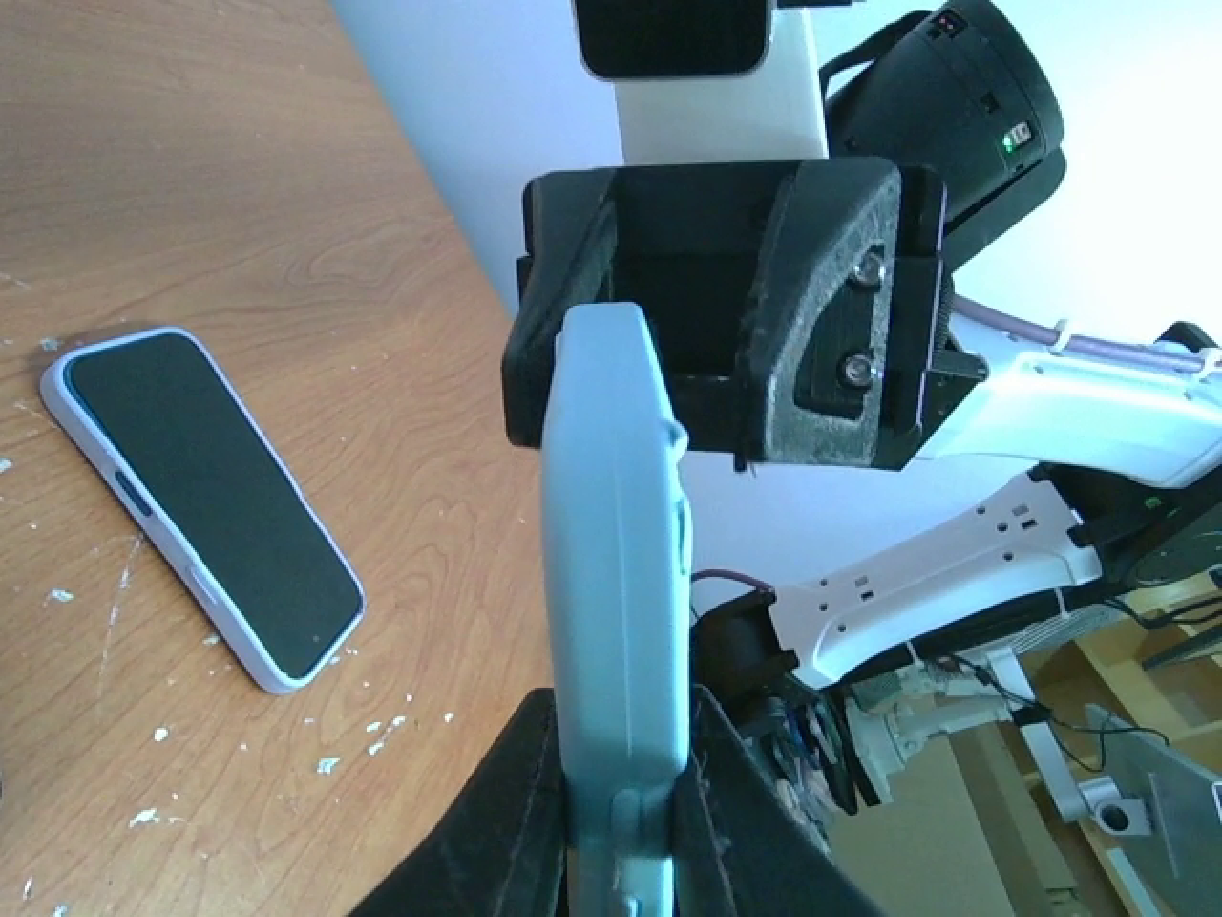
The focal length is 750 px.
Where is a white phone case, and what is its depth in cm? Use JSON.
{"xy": [69, 411], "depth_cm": 25.7}
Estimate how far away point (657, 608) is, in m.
0.063
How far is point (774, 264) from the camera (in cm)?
12.3
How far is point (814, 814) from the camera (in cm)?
95.5
